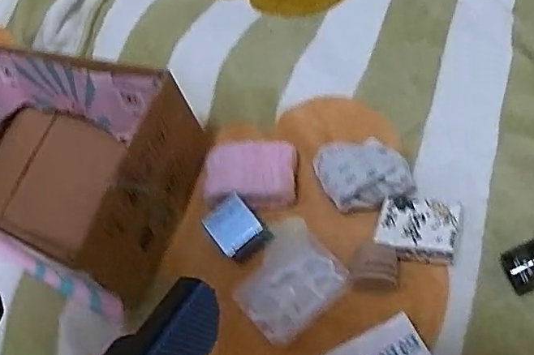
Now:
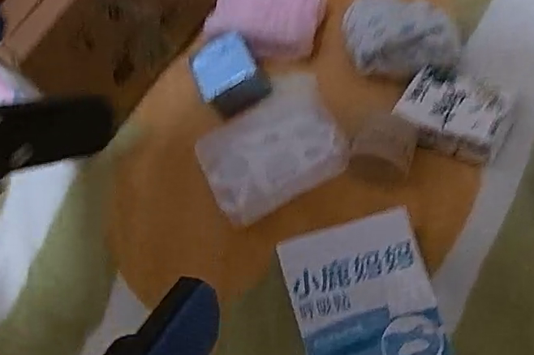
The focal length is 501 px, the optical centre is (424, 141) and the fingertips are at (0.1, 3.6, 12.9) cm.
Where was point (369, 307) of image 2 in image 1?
out of view
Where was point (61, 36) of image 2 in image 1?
[100, 228]
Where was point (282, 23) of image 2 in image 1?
[268, 179]
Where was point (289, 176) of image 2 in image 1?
[310, 303]
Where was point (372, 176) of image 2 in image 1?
[371, 289]
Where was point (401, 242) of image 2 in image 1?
[407, 335]
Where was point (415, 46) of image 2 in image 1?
[379, 184]
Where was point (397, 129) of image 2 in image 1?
[383, 254]
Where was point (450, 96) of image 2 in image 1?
[413, 218]
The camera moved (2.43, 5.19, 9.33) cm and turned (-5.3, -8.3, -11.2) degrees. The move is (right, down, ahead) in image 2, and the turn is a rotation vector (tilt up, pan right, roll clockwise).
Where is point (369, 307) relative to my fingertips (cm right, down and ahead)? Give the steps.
Same point in image 1: out of view, so can't triangulate
Depth ~ 21.7 cm
Right of the camera ~ -2.5 cm
Down from the camera ~ 7.5 cm
From the fingertips = (right, down, depth) - fingertips = (-2.5, 7.5, 21.7) - (0.1, 3.6, 12.9) = (-2.6, 3.9, 8.8) cm
Between the fingers? no
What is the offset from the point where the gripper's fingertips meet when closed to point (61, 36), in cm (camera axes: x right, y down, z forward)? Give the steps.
Same point in image 1: (100, 228)
Lens distortion: too large to triangulate
Depth ~ 22.6 cm
Right of the camera ~ -20.8 cm
Down from the camera ~ -6.0 cm
From the fingertips = (right, down, depth) - fingertips = (-20.8, -6.0, 22.6) - (0.1, 3.6, 12.9) = (-20.9, -9.6, 9.7) cm
Between the fingers? no
